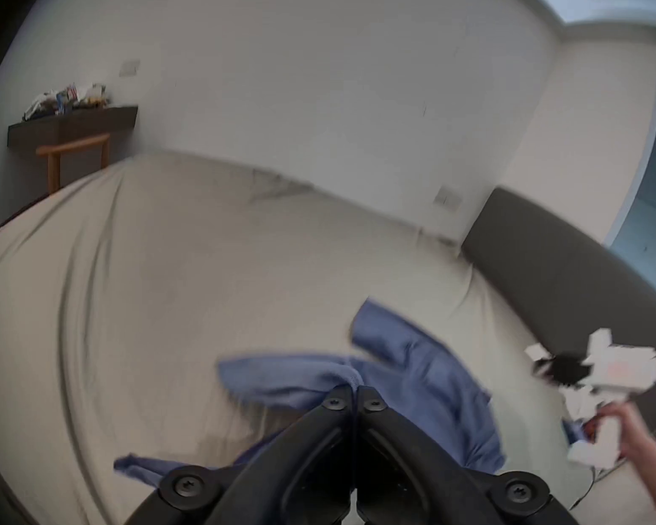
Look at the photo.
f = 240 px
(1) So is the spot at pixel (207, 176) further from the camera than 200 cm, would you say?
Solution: no
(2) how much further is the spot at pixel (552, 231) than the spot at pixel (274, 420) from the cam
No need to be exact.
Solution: 49 cm
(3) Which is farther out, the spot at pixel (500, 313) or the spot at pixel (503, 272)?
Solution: the spot at pixel (503, 272)
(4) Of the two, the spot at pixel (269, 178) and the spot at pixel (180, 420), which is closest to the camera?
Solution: the spot at pixel (180, 420)
